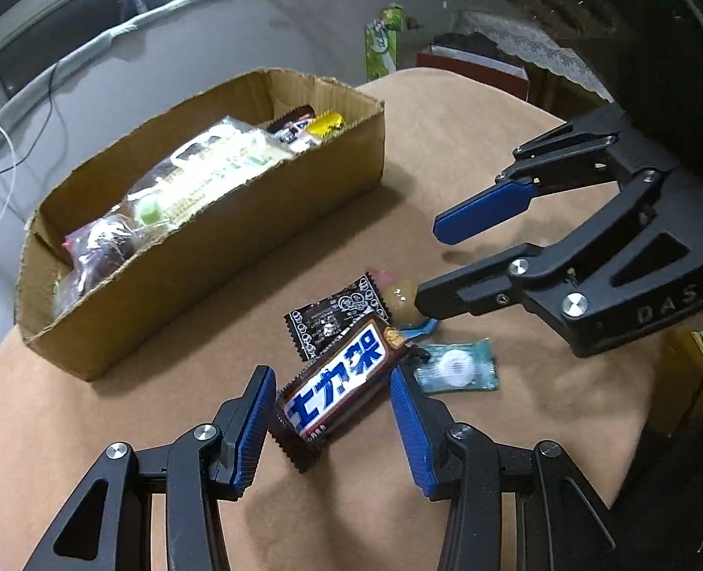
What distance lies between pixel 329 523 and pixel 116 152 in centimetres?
30.4

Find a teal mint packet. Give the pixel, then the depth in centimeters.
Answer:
(454, 367), 13.2 centimeters

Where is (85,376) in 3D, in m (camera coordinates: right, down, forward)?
(-0.160, 0.055, 0.129)

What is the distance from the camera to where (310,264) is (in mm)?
177

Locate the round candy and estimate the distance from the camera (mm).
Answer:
(400, 296), 143 mm

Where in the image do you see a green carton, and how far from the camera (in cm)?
(382, 41), 66.4 cm

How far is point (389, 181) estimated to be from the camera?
218 mm

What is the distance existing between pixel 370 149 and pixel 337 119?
1.53 inches

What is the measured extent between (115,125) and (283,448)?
0.649m

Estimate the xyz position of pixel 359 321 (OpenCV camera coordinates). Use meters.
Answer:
(0.003, 0.015, 0.125)

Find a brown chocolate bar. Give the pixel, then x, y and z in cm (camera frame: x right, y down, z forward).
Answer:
(339, 381), at (-0.4, 3.6, 11.3)

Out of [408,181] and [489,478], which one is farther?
[408,181]

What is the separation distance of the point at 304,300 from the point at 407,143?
0.175 m

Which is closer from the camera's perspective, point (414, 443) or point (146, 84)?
point (414, 443)

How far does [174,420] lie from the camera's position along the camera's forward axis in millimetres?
126

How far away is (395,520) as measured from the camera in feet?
0.328

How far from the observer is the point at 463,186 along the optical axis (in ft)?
0.698

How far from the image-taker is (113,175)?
0.200m

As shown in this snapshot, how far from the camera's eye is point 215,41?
17.42 inches

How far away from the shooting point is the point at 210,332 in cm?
15.5

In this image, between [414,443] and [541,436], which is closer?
[414,443]
